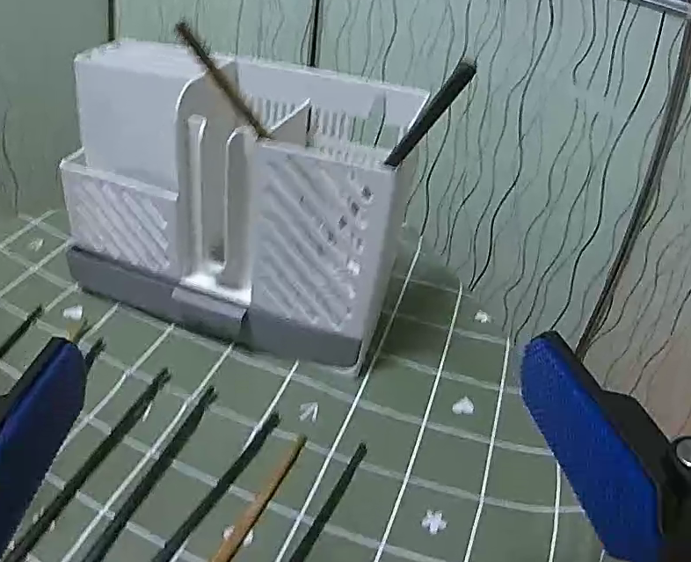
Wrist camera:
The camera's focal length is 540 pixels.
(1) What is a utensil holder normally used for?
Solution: It is used to store utensils such as chopsticks and spoons.
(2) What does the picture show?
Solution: A gripper's view of a white holder and several chopstick-like sticks on a green checked surface.
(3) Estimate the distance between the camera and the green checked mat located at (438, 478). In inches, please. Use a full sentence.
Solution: The green checked mat located at (438, 478) is at a depth of 12.5 inches.
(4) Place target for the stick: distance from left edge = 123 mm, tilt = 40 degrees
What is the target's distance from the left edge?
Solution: The target's distance from the left edge is 123 mm.
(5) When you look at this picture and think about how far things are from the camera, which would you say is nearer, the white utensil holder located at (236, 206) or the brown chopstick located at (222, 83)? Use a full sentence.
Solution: In the depth comparison of the white utensil holder located at (236, 206) and the brown chopstick located at (222, 83), the closer one is the brown chopstick.
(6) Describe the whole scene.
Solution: A white and grey plastic holder stands on a green surface with a white grid and small white shapes, with two sticks poking out of its top. More dark and brown sticks lie in front of it, between two blue-padded gripper fingers. Behind it is a pale wall with wavy dark vertical lines.
